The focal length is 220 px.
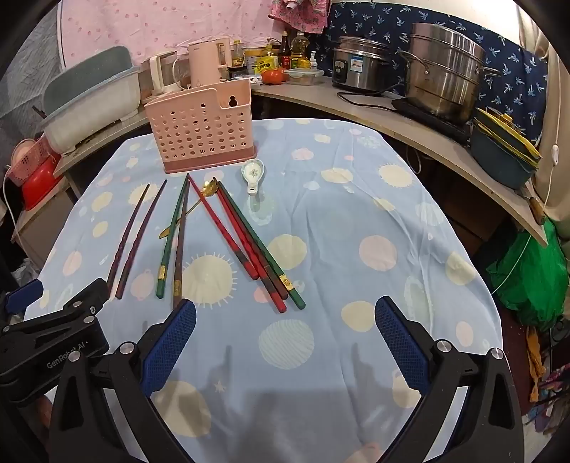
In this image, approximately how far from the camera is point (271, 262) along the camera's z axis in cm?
23.2

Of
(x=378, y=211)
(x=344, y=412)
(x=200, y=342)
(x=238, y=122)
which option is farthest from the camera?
(x=238, y=122)

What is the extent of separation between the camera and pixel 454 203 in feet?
1.70

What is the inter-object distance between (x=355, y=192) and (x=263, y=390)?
267 mm

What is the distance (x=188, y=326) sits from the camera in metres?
0.10

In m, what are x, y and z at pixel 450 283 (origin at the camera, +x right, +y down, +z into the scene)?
(0.192, 0.051, 0.204)

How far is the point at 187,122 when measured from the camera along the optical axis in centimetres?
30.3

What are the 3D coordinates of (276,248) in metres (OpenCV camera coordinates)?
(-0.012, 0.009, 0.250)

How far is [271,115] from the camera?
0.89 m

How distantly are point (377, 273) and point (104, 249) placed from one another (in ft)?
1.22

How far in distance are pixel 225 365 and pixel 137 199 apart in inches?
12.45

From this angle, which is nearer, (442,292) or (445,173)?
(442,292)

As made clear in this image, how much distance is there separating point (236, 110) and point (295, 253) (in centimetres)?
25.1

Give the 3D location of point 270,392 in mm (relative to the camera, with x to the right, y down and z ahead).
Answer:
(-13, 124, 148)

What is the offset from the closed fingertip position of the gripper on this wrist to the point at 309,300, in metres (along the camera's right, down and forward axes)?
(0.020, 0.022, 0.078)

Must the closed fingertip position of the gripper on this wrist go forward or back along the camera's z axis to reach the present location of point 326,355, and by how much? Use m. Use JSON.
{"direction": "forward", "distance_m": 0.039}

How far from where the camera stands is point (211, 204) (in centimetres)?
30.2

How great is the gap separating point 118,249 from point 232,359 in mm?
228

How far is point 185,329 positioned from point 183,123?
342mm

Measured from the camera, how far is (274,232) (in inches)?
10.44

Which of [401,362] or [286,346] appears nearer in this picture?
[401,362]

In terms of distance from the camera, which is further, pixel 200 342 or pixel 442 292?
pixel 442 292

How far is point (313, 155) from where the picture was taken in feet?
1.26

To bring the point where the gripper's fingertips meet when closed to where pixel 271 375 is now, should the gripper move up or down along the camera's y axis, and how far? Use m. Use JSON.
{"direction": "down", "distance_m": 0.075}

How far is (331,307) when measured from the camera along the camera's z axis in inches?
7.88

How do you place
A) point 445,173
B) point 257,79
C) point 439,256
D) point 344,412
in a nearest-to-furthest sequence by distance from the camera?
point 344,412 < point 439,256 < point 445,173 < point 257,79

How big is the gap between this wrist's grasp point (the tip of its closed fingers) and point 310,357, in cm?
7.7
